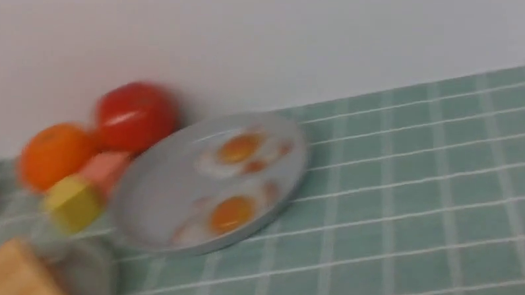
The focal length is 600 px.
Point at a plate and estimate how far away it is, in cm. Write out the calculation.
Pixel: (175, 184)
Edge pixels: (113, 220), (308, 149)
Size in the image = sqrt((308 - 113)^2 + (220 - 149)^2) = 208 px
Real size: about 18.5 cm
Depth = focal length * real size / size in the image = 600 * 18.5 / 208 = 53.4 cm
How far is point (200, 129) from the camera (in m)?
0.619
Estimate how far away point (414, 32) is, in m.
0.594
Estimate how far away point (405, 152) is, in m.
0.546
